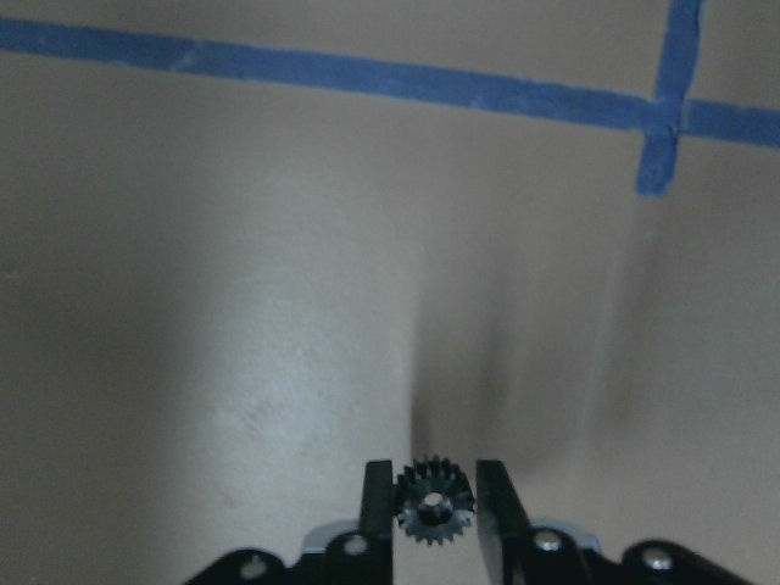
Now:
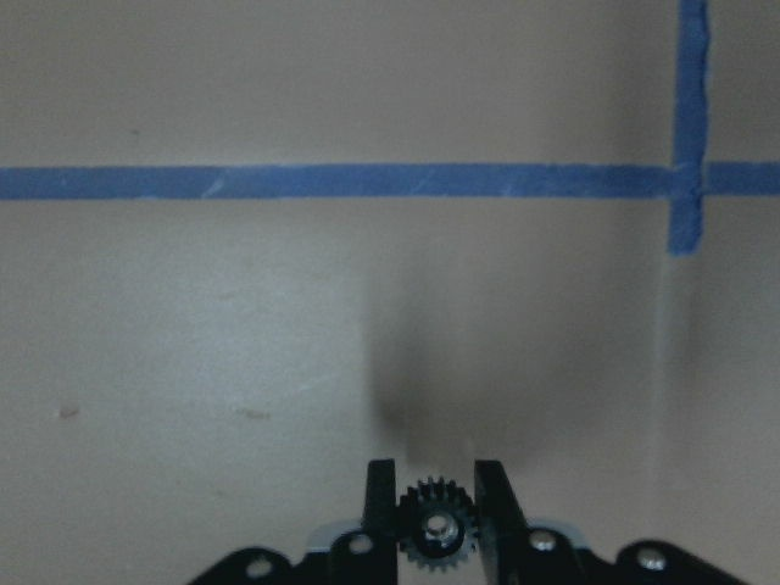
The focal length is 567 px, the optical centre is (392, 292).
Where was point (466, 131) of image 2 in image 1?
[443, 33]
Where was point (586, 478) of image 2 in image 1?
[516, 415]
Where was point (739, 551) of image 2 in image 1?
[664, 518]
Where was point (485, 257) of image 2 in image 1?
[444, 169]
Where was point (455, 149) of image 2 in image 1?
[429, 51]
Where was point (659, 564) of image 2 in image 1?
on the gripper
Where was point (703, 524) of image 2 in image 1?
[631, 484]
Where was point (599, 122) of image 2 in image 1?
[582, 42]
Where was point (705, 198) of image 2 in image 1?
[682, 137]
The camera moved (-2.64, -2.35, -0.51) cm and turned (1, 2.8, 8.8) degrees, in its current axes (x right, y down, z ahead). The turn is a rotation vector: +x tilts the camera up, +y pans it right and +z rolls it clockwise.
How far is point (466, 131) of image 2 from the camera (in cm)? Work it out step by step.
In image 1: (443, 33)
Lens distortion: small
Corrected for the turn = (443, 33) rotated by (-1, -2.8, -8.8) degrees = (376, 43)
Shift in x = 376 - 466 = -90 px
Pixels from centre = 376 - 392 = -16 px
Depth = (focal length * move right - pixels from centre * move ahead) / shift = (567 * (-2.64) - (-16) * (-0.51)) / (-90) = (-1496.88 - 8.16) / (-90) = -1505.04 / (-90) = 16.7 cm
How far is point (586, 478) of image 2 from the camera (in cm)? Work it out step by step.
In image 1: (516, 415)
Lens distortion: small
Corrected for the turn = (516, 415) rotated by (-1, -2.8, -8.8) degrees = (506, 406)
Shift in x = 506 - 586 = -80 px
Pixels from centre = 506 - 392 = 114 px
Depth = (focal length * move right - pixels from centre * move ahead) / shift = (567 * (-2.64) - 114 * (-0.51)) / (-80) = (-1496.88 - (-58.14)) / (-80) = -1438.74 / (-80) = 18.0 cm
